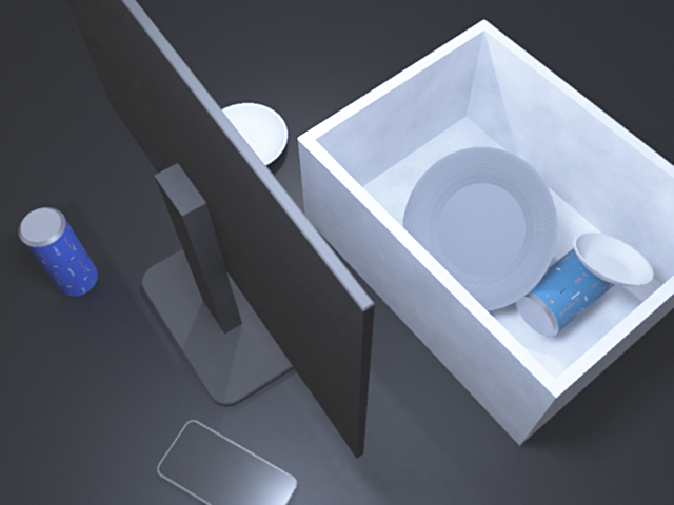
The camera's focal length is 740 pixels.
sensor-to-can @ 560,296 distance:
34.0 in.
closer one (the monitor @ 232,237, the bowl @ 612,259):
The monitor.
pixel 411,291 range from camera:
33.3 in.
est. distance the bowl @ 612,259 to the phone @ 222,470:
20.3 in.
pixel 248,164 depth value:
18.7 in.
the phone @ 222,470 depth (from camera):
32.6 in.
